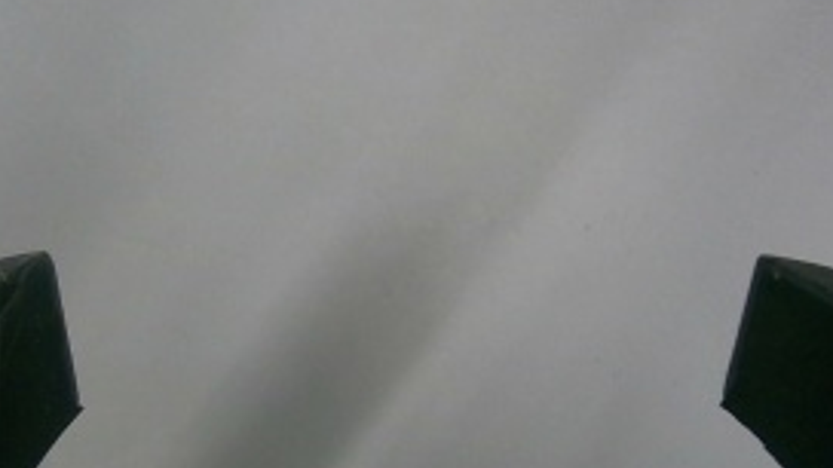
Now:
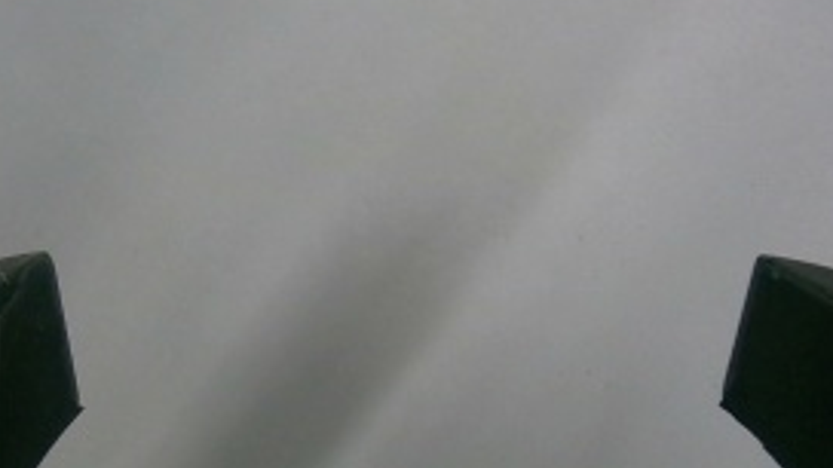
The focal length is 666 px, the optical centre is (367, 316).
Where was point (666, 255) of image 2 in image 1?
[671, 244]
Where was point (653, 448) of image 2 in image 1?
[663, 436]
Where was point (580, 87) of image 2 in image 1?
[584, 81]
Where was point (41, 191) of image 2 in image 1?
[60, 185]
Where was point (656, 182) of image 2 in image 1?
[660, 173]
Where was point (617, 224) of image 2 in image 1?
[622, 215]
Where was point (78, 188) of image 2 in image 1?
[96, 182]
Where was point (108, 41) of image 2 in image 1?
[126, 39]
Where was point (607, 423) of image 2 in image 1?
[617, 412]
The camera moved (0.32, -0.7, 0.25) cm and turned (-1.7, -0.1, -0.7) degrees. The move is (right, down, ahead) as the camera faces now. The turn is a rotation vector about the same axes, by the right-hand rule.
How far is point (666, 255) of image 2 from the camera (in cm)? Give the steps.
In image 1: (671, 244)
Lens distortion: small
Corrected for the turn = (671, 244) rotated by (1.7, 0.1, 0.7) degrees = (674, 228)
Disparity in y = 228 − 255 = -27 px
Pixels from centre = 228 − 316 = -88 px
Depth = (focal length × move down − pixels from centre × move ahead) ÷ disparity = (666 × (-0.7) − (-88) × 0.25) ÷ (-27) = (-466.2 − (-22)) ÷ (-27) = -444.2 ÷ (-27) = 16.5 cm
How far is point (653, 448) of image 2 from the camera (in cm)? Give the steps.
In image 1: (663, 436)
Lens distortion: small
Corrected for the turn = (663, 436) rotated by (1.7, 0.1, 0.7) degrees = (662, 419)
Disparity in y = 419 − 448 = -29 px
Pixels from centre = 419 − 316 = 103 px
Depth = (focal length × move down − pixels from centre × move ahead) ÷ disparity = (666 × (-0.7) − 103 × 0.25) ÷ (-29) = (-466.2 − 25.75) ÷ (-29) = -491.95 ÷ (-29) = 17.0 cm
